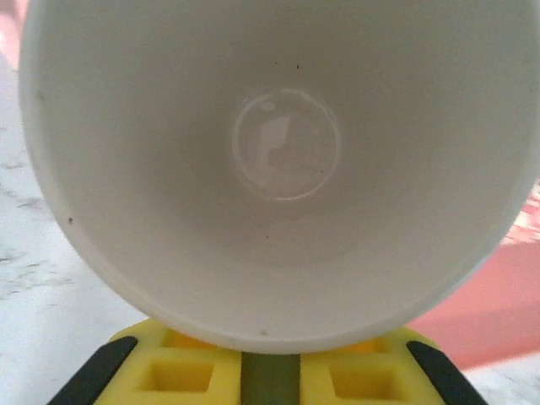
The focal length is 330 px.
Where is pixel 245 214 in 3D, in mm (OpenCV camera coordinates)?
(-7, 4, 102)

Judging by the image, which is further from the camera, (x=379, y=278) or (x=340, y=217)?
(x=340, y=217)

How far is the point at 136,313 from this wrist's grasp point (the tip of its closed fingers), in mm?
182

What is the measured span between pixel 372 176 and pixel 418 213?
0.029 metres

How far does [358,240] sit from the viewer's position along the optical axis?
0.252 feet

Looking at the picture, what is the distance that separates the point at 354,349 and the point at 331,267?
0.055ft

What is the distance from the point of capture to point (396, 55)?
0.083m

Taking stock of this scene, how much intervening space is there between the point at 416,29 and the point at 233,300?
0.071 meters

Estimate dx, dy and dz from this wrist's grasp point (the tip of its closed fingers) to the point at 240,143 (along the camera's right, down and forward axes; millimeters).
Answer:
(-12, -53, 37)

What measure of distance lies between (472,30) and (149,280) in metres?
0.076

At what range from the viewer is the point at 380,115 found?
0.320 feet

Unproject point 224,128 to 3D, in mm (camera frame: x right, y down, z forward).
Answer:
(-16, -27, 122)

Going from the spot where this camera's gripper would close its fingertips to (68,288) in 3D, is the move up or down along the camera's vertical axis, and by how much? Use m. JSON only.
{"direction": "down", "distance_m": 0.033}

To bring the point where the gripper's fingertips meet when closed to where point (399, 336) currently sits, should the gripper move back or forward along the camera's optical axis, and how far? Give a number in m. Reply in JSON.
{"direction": "back", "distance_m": 0.031}

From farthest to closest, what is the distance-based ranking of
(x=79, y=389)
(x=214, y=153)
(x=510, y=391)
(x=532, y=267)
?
(x=532, y=267)
(x=510, y=391)
(x=214, y=153)
(x=79, y=389)

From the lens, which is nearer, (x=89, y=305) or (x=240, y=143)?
(x=240, y=143)

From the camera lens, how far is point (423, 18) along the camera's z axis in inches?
2.82

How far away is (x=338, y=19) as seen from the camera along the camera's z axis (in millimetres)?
89

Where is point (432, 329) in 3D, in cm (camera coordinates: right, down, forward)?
(15.0, 11.8, 30.1)

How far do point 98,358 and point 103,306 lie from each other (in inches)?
8.09

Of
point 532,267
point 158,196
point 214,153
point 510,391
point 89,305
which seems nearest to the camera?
point 158,196

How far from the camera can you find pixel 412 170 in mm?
79

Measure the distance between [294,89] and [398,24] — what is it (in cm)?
5.4

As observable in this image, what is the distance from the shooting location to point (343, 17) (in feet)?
0.287

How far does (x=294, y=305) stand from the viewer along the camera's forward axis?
0.197 feet

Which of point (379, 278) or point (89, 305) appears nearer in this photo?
point (379, 278)

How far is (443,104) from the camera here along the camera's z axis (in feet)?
0.239
